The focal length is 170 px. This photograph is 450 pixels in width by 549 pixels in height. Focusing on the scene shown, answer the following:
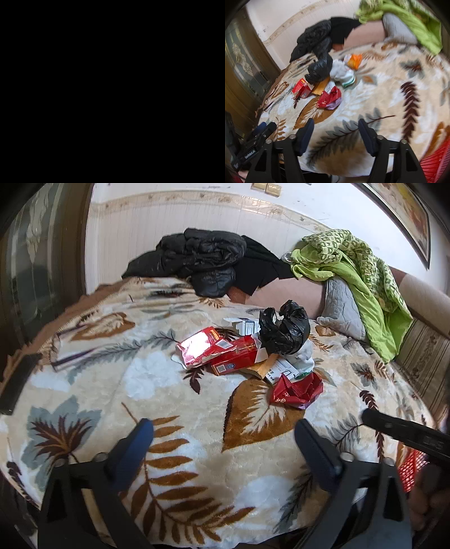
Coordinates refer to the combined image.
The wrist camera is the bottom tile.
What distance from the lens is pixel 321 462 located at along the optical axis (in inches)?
2.65

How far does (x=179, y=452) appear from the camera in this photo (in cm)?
16.2

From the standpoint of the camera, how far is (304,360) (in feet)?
0.96

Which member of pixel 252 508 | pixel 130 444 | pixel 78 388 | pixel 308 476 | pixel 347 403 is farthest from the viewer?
pixel 347 403

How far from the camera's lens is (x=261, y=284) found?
0.67 metres

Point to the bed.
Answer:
(174,453)

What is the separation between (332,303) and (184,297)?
0.65 meters

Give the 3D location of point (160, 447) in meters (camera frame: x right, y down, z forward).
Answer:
(-0.068, 0.081, 0.162)

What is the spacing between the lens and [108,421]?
16.5 centimetres

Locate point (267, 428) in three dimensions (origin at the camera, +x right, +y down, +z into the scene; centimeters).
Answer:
(5.5, 7.4, 20.6)

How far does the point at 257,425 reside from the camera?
208 mm

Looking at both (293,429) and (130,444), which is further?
(293,429)

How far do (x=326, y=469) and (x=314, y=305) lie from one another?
0.85m

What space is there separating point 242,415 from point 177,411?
84mm

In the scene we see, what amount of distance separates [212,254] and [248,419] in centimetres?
64.3

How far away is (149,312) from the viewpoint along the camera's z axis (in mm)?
426

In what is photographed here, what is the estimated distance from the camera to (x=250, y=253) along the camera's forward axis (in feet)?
2.15

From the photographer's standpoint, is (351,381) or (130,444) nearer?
(130,444)
